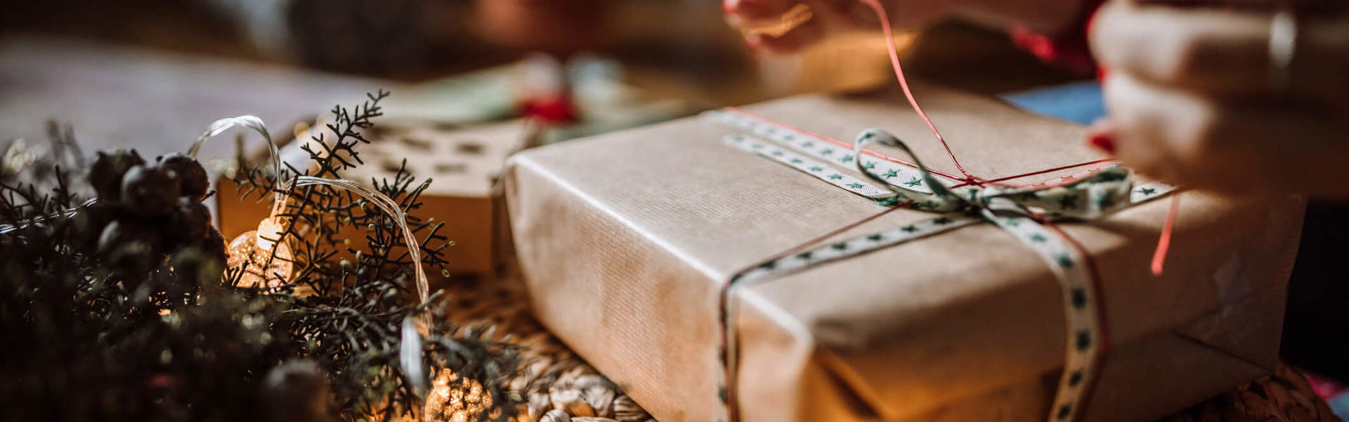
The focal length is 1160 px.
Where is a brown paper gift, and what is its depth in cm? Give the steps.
Pixel: (425, 160)
Edges: (218, 184), (495, 184)
Span in the image = 495 - 218 = 277 px
True span ~ 12.3 cm
Depth = focal length * true span / span in the image = 1160 * 12.3 / 277 = 51.5 cm
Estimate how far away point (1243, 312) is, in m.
0.399
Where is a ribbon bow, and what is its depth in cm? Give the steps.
Pixel: (1001, 196)
Edges: (856, 167), (1128, 205)
Span in the image = sqrt((1128 - 856)**2 + (205 - 167)**2) = 275 px
True span ~ 9.0 cm
Depth = focal length * true span / span in the image = 1160 * 9.0 / 275 = 38.0 cm
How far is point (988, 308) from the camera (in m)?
0.342
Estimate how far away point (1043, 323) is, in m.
0.350
